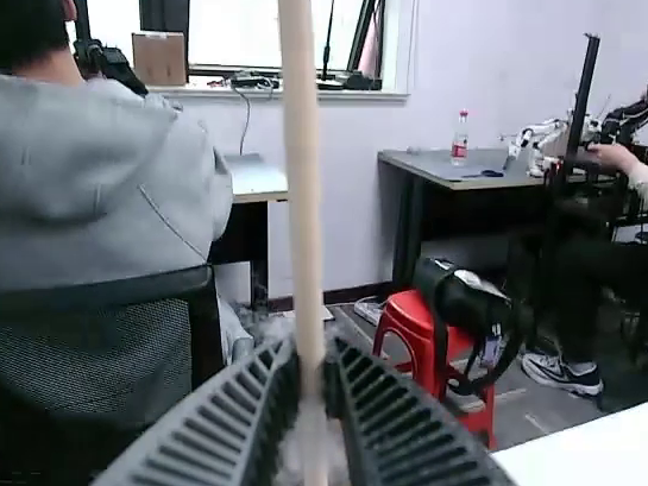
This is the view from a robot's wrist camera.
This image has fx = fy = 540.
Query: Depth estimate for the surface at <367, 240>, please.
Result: 252.3cm or so.
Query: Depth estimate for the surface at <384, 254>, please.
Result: 258.6cm or so.
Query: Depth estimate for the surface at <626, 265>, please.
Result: 170.6cm or so.
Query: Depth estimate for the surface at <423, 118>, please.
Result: 241.4cm or so.
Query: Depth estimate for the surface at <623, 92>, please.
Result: 276.3cm or so.
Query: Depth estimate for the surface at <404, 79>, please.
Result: 232.1cm or so.
